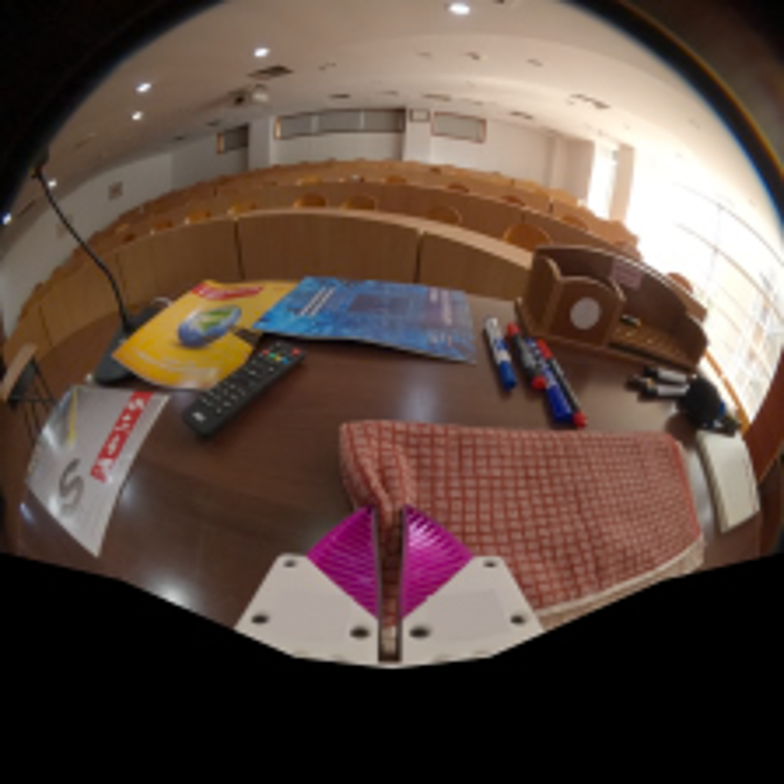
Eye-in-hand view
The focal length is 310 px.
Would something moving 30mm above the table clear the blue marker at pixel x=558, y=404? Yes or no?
yes
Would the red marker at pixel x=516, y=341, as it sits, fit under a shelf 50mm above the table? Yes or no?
yes
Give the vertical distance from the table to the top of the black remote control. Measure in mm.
20mm
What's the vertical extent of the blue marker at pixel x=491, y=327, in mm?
20mm
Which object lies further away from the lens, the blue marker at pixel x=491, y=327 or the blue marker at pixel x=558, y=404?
the blue marker at pixel x=491, y=327
